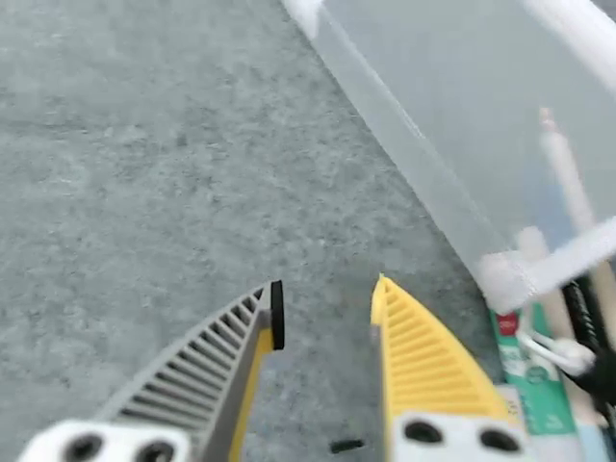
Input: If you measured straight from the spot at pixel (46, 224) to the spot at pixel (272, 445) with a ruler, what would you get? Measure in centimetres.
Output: 13.8
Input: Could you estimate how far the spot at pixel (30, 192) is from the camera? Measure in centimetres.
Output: 20.4
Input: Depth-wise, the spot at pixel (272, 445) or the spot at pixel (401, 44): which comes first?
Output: spot at pixel (272, 445)
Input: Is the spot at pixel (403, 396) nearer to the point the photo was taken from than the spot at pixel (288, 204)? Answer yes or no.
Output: yes
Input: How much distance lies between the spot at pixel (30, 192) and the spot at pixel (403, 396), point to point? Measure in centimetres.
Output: 19.3
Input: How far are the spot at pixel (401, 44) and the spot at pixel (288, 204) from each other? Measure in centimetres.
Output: 10.6
